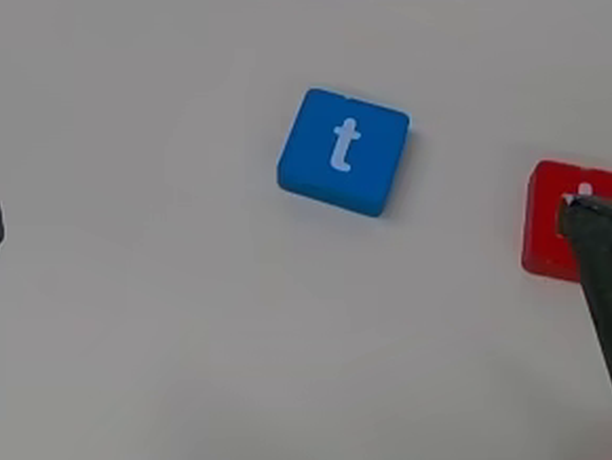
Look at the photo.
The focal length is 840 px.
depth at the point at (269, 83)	253 millimeters
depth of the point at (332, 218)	235 millimeters
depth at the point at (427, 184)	242 millimeters
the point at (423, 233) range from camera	236 millimeters
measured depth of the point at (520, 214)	238 millimeters
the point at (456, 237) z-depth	235 millimeters
